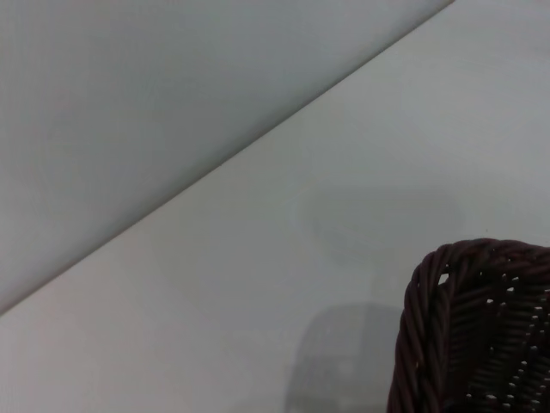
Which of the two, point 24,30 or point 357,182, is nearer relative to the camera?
point 24,30

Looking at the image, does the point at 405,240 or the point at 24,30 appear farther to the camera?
the point at 405,240

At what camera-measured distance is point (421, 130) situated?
1.166 feet

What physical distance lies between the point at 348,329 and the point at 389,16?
24.7 cm

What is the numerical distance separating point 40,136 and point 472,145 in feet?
0.84

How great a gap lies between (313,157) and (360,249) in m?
0.08

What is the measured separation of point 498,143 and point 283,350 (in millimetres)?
192

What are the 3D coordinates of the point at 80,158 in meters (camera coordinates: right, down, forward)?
(-0.102, -0.027, 0.284)

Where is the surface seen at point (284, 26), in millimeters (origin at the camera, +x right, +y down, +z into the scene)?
(9, -114, 328)

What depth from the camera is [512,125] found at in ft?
1.14

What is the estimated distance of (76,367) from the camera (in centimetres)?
28.9

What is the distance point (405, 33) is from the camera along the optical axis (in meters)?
0.43

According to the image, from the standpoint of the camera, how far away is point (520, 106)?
0.36m

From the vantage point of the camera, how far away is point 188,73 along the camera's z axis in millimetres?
298

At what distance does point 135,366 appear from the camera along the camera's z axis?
289 millimetres

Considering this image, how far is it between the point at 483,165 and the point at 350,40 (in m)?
0.13

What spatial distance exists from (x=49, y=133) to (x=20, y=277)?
9.9cm

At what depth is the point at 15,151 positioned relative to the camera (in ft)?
0.83

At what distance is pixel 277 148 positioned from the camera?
36.9 cm

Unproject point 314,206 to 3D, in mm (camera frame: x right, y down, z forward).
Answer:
(29, -1, 336)
